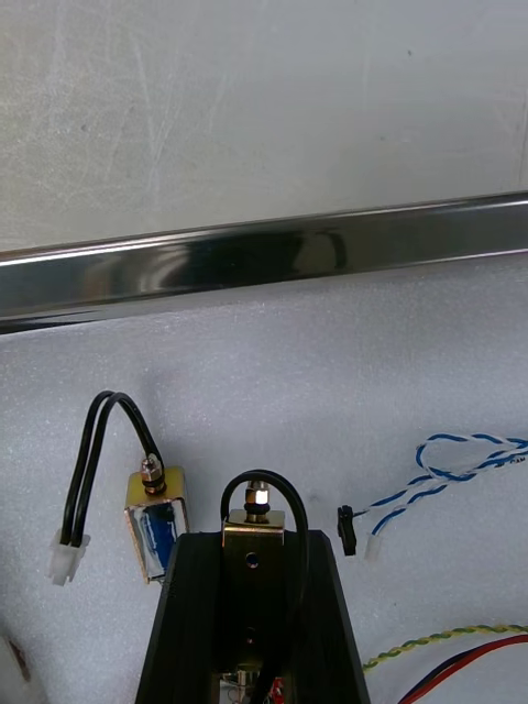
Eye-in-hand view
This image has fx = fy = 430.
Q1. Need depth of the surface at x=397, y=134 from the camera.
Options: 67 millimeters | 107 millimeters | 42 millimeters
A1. 107 millimeters

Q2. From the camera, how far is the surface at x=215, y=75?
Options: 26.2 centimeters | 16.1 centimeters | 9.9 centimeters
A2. 9.9 centimeters

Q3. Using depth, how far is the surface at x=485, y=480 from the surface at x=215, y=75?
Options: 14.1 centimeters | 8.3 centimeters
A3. 14.1 centimeters

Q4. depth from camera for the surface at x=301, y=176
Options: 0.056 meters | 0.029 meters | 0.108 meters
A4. 0.108 meters

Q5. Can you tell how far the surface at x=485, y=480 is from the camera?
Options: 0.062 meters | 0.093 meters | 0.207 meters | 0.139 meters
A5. 0.139 meters

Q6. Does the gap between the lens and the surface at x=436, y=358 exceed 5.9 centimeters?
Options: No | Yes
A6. Yes

